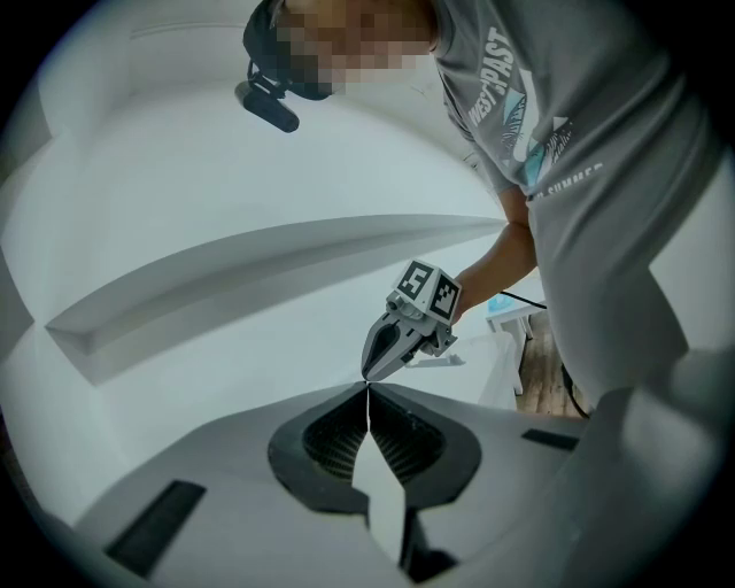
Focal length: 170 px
deeper of the point at (236, 240) and the point at (334, 237): the point at (334, 237)
deeper of the point at (501, 323) and the point at (213, 277): the point at (501, 323)
deeper of the point at (477, 247) and the point at (287, 311): the point at (477, 247)
the point at (334, 237) to the point at (477, 247) straight line: 150 centimetres
